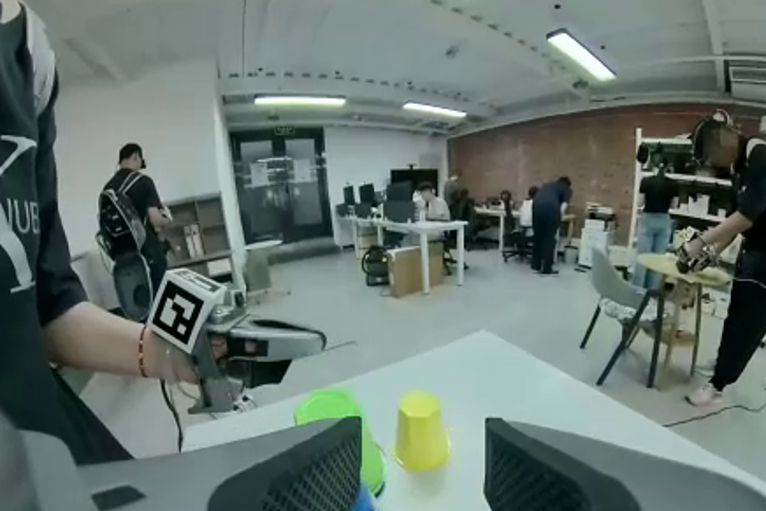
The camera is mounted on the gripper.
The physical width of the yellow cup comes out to 6cm.
